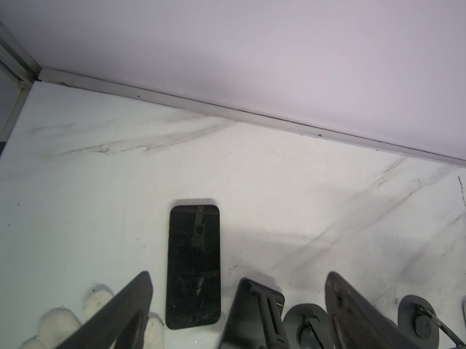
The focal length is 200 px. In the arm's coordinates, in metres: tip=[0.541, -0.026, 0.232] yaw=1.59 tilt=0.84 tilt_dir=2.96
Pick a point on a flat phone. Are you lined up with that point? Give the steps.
Flat phone: at (193, 267)
Spot straight below the gripper: (210, 260)
Gap right in the picture ≈ -0.023 m
Gap up in the picture ≈ -0.008 m
Picture right, in the arm's axes = (cos(yaw), sin(yaw)) = (cos(1.59), sin(1.59)) = (-0.019, 1.000)
Picture up, in the arm's axes = (-sin(yaw), cos(yaw)) = (-1.000, -0.019)
Move = gap right * picture right + gap up * picture up = -0.023 * (-0.019, 1.000) + (-0.008) * (-1.000, -0.019) = (0.008, -0.023) m
New position = tip + move = (0.541, -0.026) + (0.008, -0.023) = (0.549, -0.049) m
Length of the move = sqrt(0.008^2 + (-0.023)^2) = 0.024 m
Lined up (within 0.02 m)? 0.024 >= 0.02, so no
